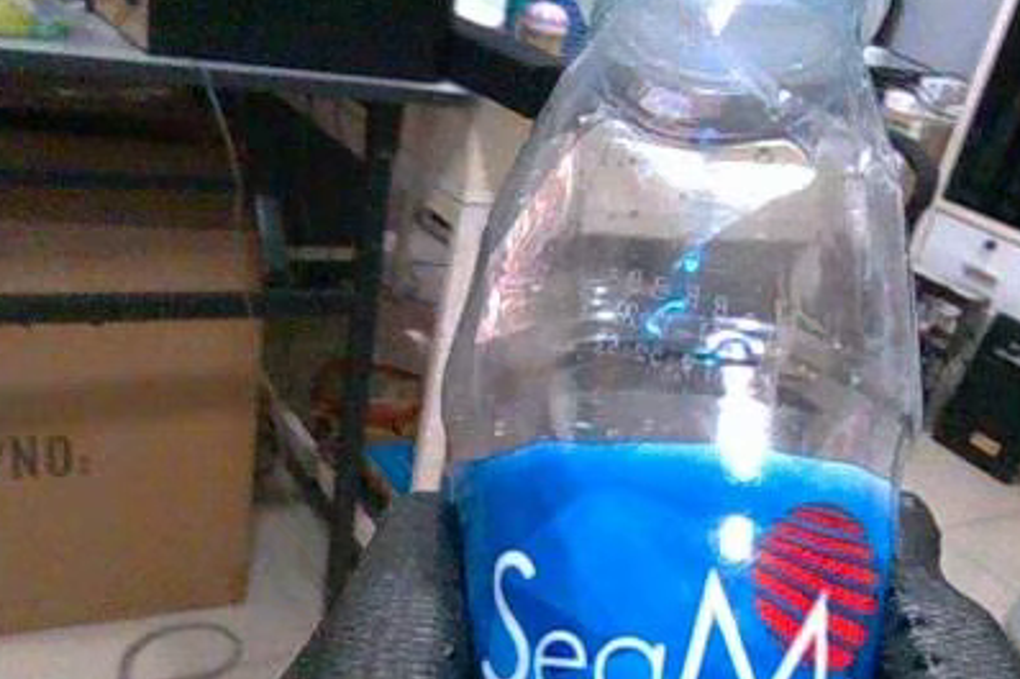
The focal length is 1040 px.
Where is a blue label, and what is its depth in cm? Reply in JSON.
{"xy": [677, 616], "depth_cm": 6.7}
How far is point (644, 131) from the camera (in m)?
0.082
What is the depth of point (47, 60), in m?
0.785
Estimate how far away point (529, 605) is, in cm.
6.9
